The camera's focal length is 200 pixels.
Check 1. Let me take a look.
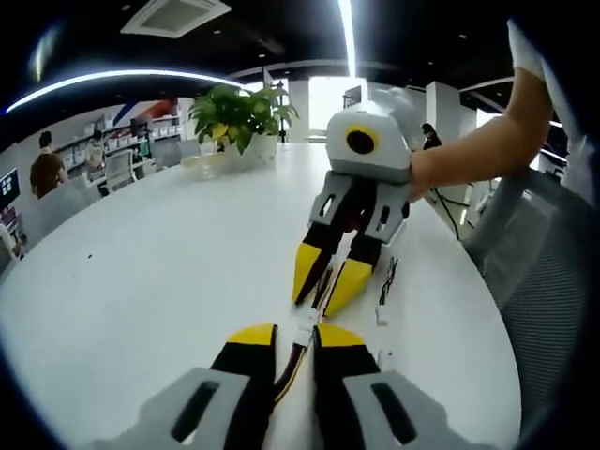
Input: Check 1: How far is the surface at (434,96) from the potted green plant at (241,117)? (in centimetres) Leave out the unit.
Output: 507.4
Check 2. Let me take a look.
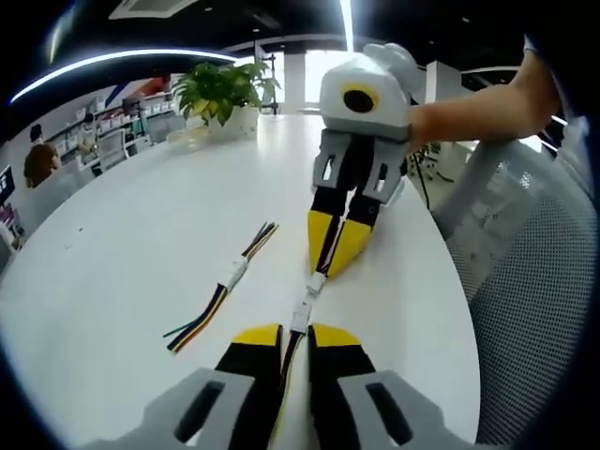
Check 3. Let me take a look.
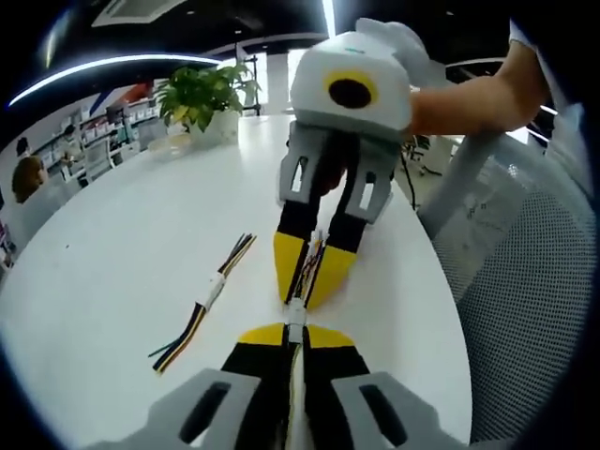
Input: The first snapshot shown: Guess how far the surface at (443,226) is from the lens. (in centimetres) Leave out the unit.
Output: 28.9
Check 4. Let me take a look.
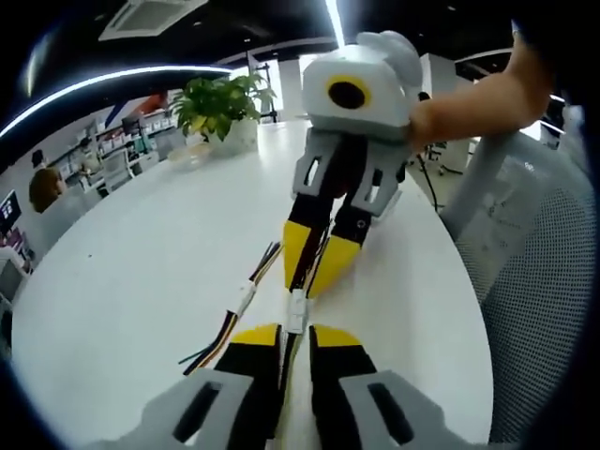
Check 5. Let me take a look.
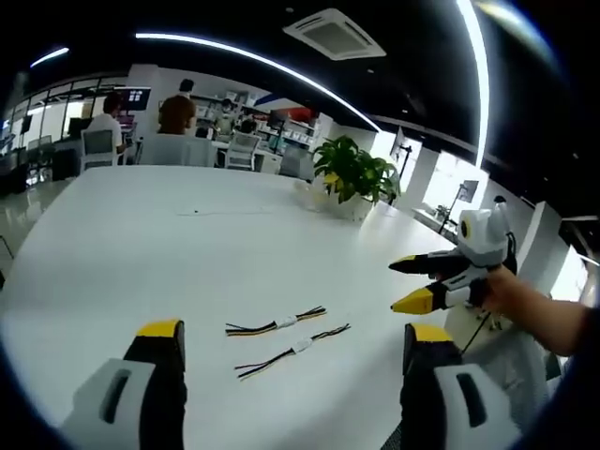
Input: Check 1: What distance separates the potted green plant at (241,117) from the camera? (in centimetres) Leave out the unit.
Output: 53.5
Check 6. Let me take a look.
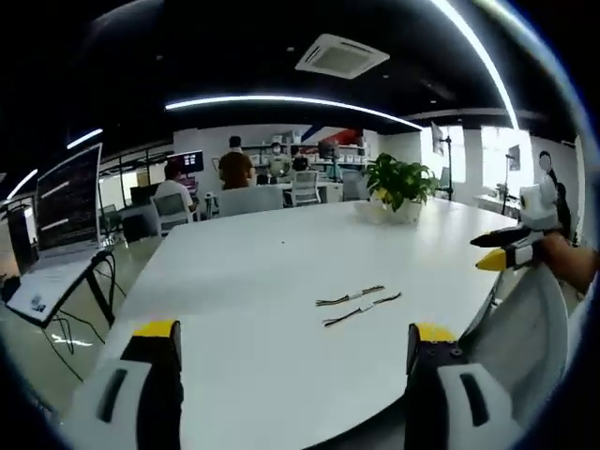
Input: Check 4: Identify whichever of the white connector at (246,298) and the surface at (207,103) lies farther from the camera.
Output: surface at (207,103)
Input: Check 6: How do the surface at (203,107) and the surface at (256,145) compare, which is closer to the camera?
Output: surface at (203,107)
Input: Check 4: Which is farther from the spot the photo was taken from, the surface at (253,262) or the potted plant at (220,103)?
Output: potted plant at (220,103)
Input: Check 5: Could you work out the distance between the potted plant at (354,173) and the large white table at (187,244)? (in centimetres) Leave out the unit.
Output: 62.5
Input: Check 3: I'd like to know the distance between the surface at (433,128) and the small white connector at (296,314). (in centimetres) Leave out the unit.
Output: 23.9
